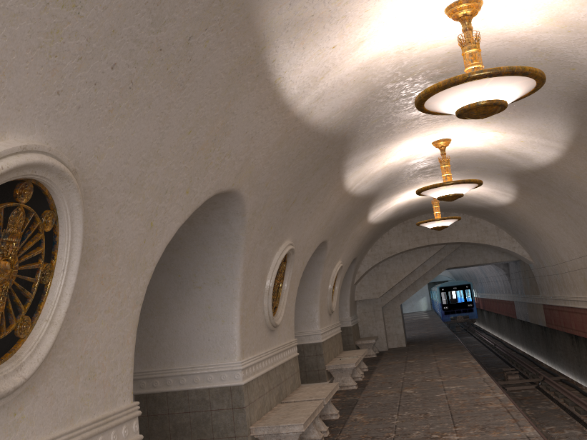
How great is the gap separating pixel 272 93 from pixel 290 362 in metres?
5.59

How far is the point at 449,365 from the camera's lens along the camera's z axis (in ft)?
48.8

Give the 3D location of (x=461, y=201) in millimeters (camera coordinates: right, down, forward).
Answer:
(4354, -496, 16555)

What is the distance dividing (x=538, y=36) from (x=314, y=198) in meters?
3.81

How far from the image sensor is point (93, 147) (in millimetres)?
3361

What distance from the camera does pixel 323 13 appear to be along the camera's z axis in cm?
444

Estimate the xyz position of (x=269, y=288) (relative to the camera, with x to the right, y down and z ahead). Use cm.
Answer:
(-31, 89, 819)

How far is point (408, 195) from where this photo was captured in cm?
1457

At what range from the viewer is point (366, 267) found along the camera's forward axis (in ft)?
63.6

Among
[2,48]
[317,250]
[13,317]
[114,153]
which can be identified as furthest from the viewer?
[317,250]

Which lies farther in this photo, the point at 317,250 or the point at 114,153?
the point at 317,250

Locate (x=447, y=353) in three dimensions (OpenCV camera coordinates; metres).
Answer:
(4.22, 3.66, 17.67)

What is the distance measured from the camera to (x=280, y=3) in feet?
13.1

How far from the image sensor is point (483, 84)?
4708 mm

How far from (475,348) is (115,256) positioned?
2786 centimetres

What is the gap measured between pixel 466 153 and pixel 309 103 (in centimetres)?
576

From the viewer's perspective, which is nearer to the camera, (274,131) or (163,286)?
(274,131)

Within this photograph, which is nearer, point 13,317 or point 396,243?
point 13,317

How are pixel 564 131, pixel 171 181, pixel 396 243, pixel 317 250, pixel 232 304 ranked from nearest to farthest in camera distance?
pixel 171 181, pixel 232 304, pixel 564 131, pixel 317 250, pixel 396 243

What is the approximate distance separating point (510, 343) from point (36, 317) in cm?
2781

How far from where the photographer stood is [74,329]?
3640mm

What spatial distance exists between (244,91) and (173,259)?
286cm

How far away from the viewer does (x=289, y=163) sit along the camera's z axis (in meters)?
6.78
